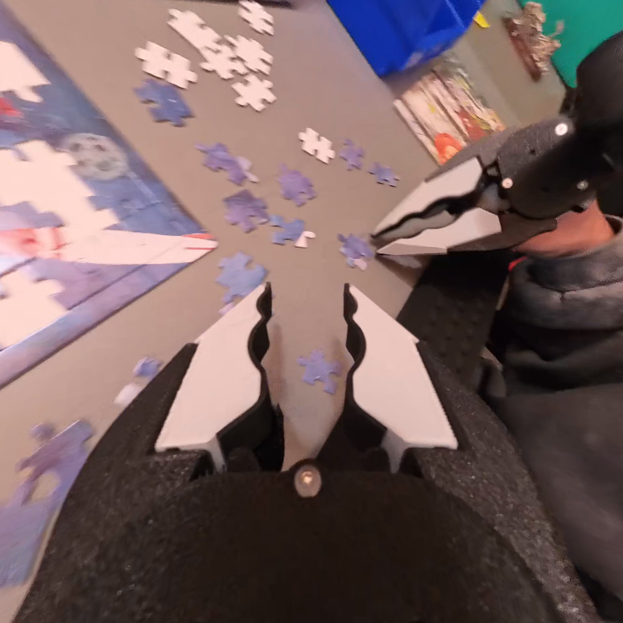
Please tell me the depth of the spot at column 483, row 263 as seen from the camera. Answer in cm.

32.8 centimetres.

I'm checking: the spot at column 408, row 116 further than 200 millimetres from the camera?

Yep.

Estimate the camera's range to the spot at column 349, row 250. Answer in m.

0.258 metres.

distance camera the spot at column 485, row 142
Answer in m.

0.212 metres.

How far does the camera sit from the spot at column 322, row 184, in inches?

10.2 inches.

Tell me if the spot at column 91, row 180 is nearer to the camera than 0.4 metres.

Yep.

